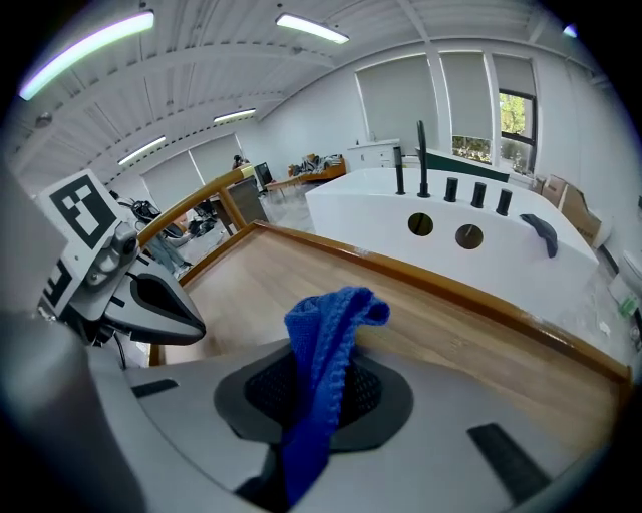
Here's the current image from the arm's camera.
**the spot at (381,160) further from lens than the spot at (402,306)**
yes

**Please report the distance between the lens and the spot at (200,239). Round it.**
3.0 m

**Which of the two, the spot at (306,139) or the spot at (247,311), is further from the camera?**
the spot at (306,139)

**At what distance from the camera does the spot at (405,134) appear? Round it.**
2.3 m

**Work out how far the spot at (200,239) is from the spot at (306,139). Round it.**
3.9 m

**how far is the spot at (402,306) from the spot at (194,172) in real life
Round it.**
6.0 m

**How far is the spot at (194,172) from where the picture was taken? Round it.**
3.6 m

